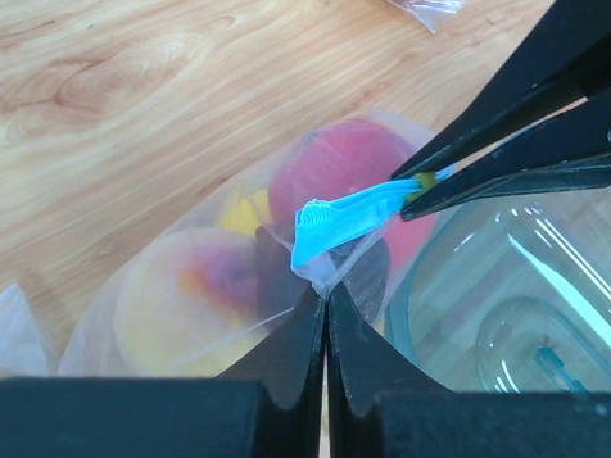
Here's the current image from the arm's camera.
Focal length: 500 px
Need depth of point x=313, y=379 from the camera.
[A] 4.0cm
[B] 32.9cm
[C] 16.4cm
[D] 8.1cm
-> [D] 8.1cm
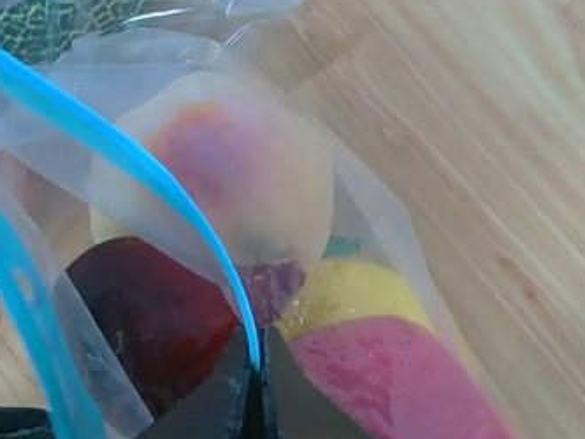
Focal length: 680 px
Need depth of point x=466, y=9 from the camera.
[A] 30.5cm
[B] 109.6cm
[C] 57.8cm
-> [A] 30.5cm
